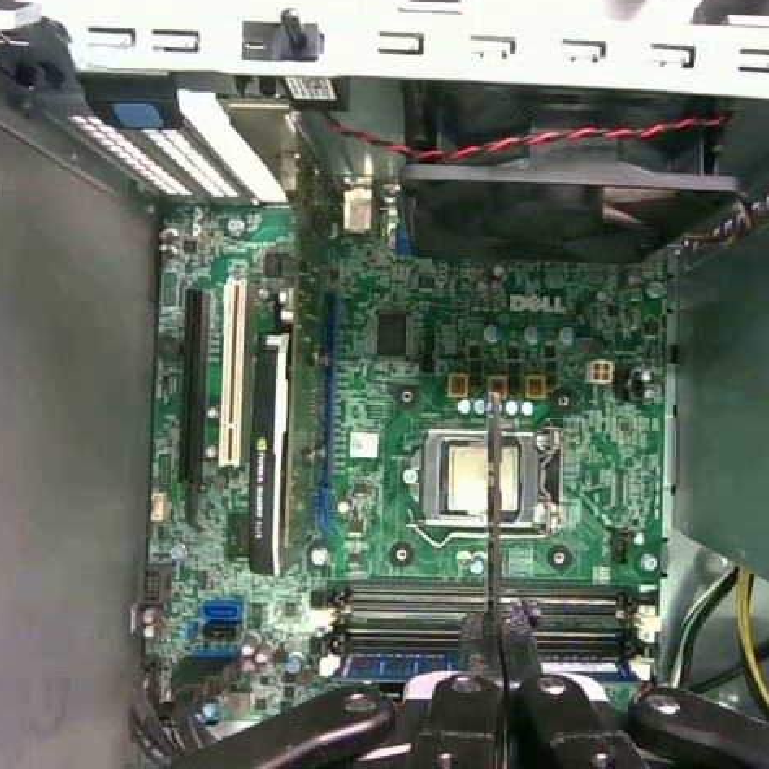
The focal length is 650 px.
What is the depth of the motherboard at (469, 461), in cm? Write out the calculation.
True size ≈ 24.2 cm
Endpoints: (154, 442), (660, 474)
Size in pixels = √((660 − 154)² + (474 − 442)²) = 507 px
Distance = focal length × true size / size in pixels = 650 × 24.2 / 507 = 31.0 cm
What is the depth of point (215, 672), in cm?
27.6
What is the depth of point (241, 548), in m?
0.303
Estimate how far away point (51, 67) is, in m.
0.180
